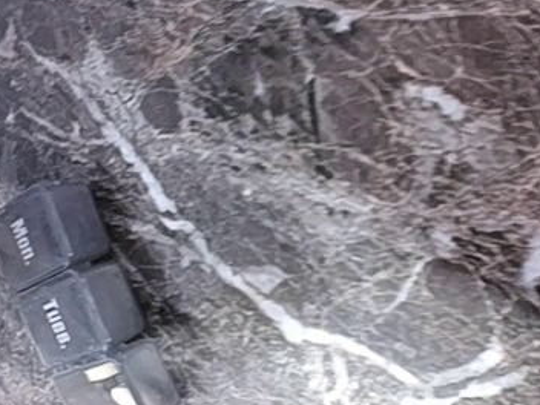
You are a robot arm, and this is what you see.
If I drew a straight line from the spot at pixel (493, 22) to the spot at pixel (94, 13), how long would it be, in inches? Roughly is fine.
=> 5
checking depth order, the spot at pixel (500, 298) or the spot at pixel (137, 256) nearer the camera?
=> spot at pixel (500, 298)
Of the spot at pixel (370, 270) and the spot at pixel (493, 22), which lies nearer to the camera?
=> spot at pixel (493, 22)
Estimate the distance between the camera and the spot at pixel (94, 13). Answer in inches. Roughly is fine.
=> 6
